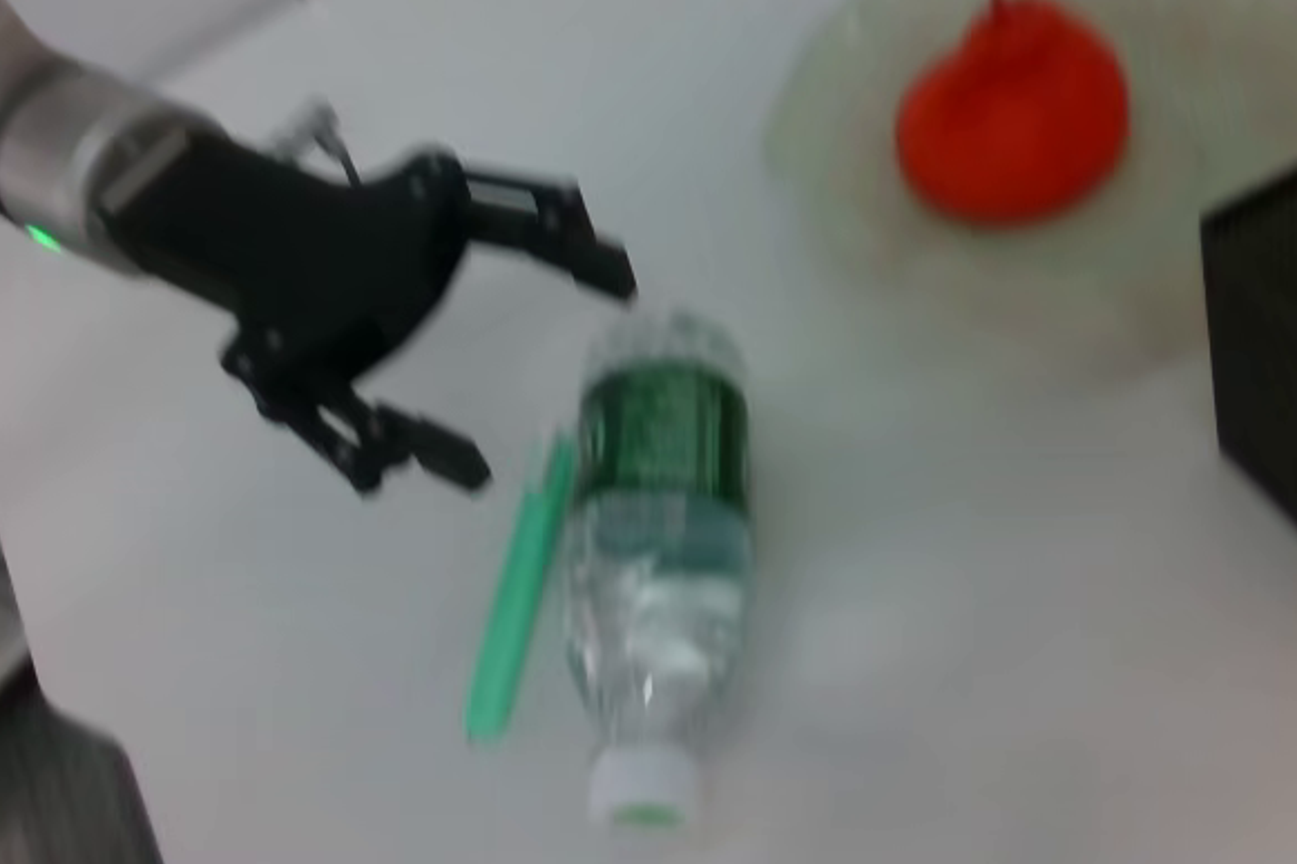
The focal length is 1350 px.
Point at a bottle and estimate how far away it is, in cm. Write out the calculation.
Location: (657, 554)
Endpoints: (565, 568), (751, 568)
Apparent size = 751 − 565 = 186 px
Actual size ≈ 5.8 cm
Depth = focal length × actual size / apparent size = 1350 × 5.8 / 186 = 42.1 cm
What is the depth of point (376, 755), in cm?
46.3
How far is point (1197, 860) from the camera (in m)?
0.35
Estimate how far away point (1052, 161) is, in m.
0.49
